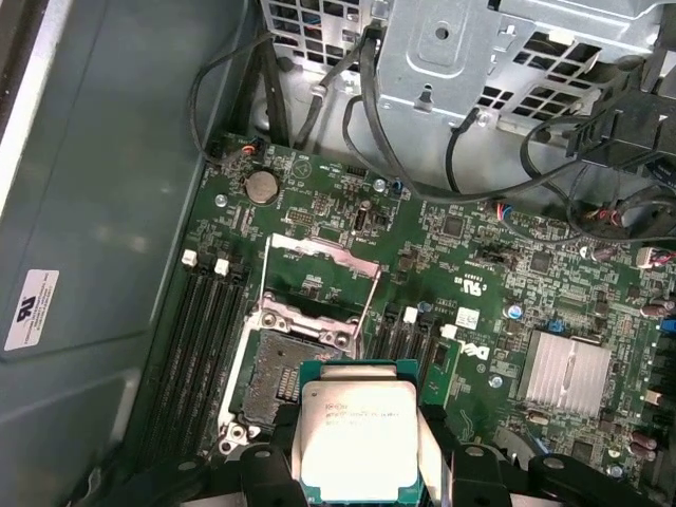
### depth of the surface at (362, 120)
0.283 m.

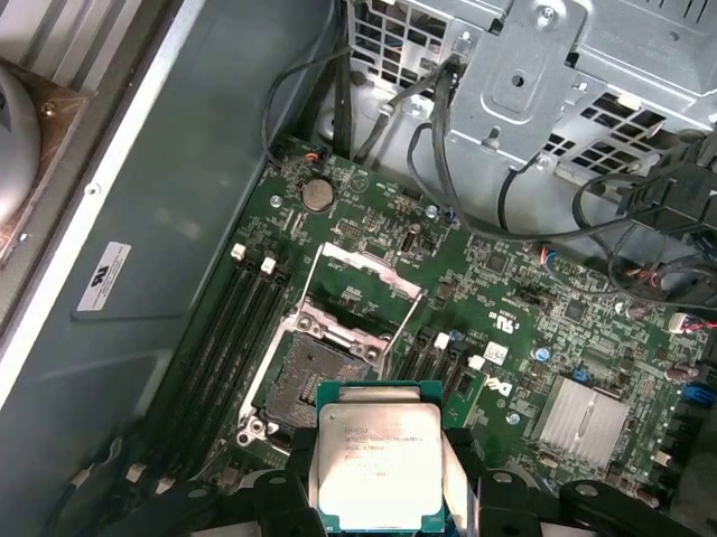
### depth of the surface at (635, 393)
0.278 m.

